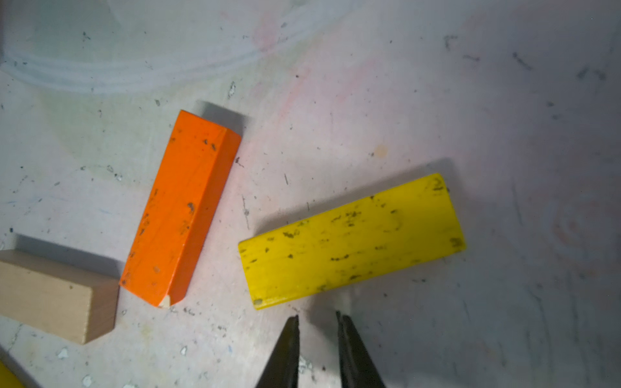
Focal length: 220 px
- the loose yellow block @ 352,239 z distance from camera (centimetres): 9.0
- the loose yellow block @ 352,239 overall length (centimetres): 9.0
